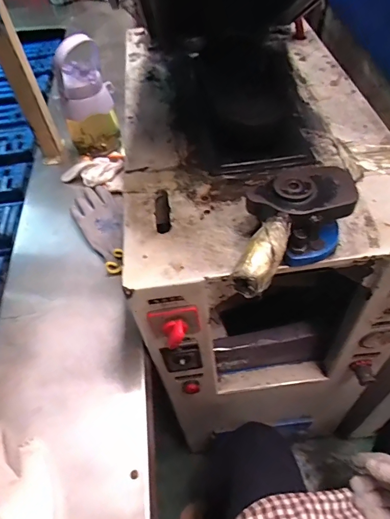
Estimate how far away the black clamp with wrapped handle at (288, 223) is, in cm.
41.2
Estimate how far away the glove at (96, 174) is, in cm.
77.7
